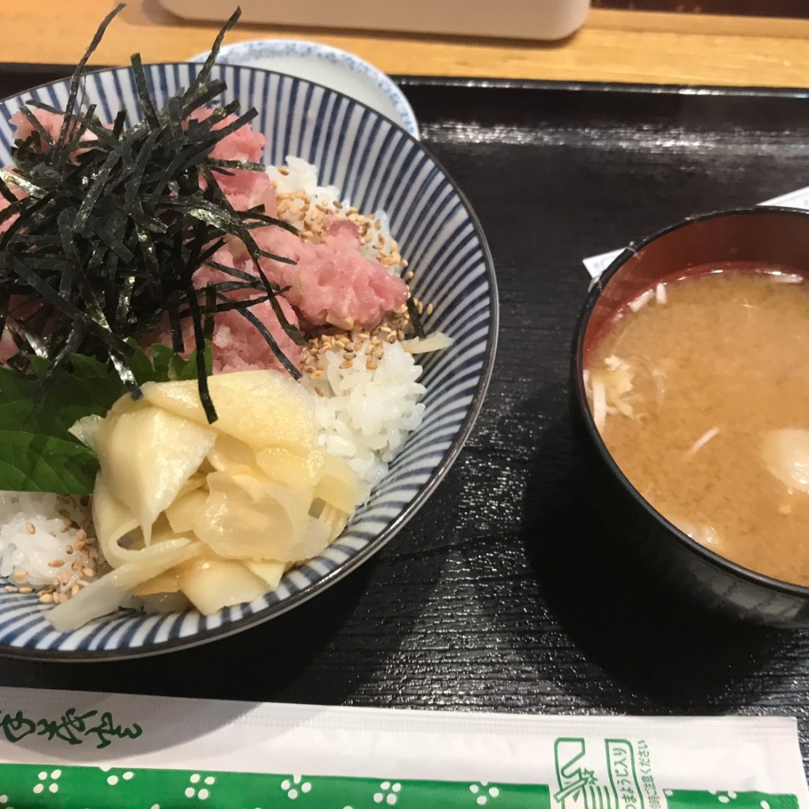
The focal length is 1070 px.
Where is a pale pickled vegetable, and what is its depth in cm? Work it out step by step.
Position in the image: (211, 493)
Edge pixels: (48, 614), (315, 437)
Size in pixels = sqrt((315 - 48)**2 + (614 - 437)**2) = 320 px
Real size ~ 9.1 cm
Depth = focal length * real size / size in pixels = 1070 * 9.1 / 320 = 30.4 cm
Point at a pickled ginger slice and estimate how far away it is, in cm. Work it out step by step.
Position in the image: (120, 584)
Edge pixels: (54, 625), (197, 542)
Size in pixels = sqrt((197 - 54)**2 + (625 - 542)**2) = 165 px
Real size ~ 4.6 cm
Depth = focal length * real size / size in pixels = 1070 * 4.6 / 165 = 29.8 cm
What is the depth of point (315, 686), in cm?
33.8
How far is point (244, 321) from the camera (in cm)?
34.6
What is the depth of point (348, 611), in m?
0.352
